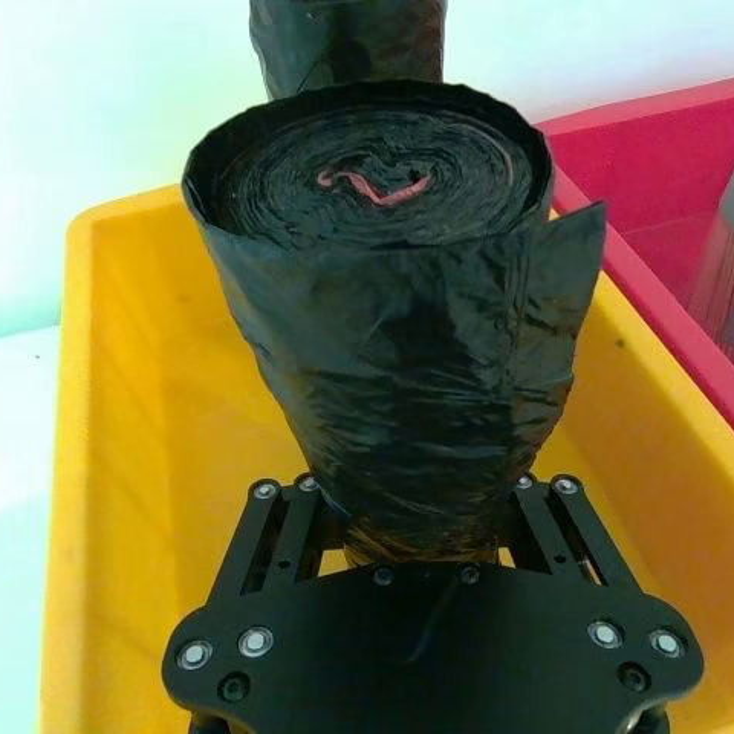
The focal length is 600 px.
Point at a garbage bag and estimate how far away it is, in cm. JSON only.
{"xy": [405, 291], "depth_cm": 7.5}
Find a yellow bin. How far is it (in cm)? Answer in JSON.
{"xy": [172, 421], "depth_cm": 26.5}
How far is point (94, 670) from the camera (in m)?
0.146
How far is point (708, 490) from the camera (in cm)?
16.1
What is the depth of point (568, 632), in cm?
10.0
